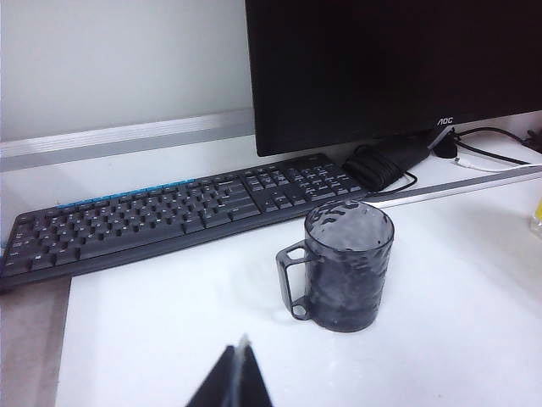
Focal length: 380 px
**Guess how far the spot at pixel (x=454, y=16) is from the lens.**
46.8 cm

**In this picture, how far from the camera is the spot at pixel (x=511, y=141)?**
67.6 cm

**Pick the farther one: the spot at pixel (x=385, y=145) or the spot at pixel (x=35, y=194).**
the spot at pixel (x=385, y=145)

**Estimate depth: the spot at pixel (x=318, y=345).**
34.4 cm

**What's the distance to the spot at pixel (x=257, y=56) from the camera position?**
42.3 cm

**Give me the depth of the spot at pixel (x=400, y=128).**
53.8 cm

